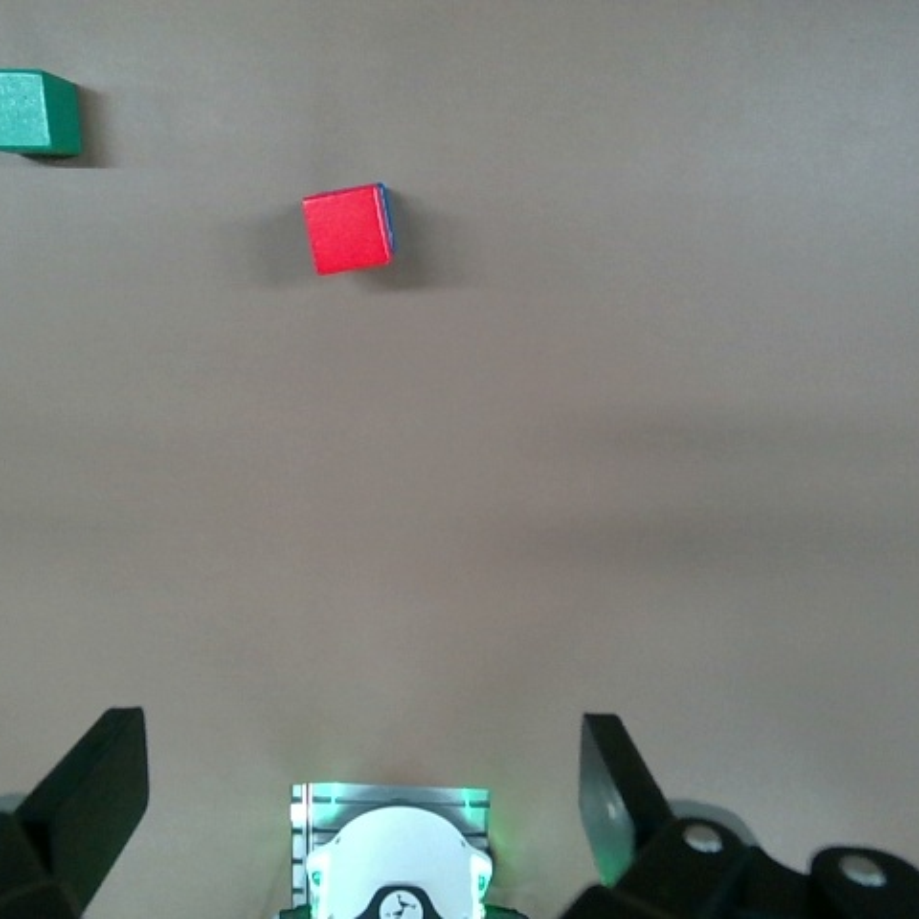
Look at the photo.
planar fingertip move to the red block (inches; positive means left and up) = (1, 7)
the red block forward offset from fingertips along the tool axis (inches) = 14
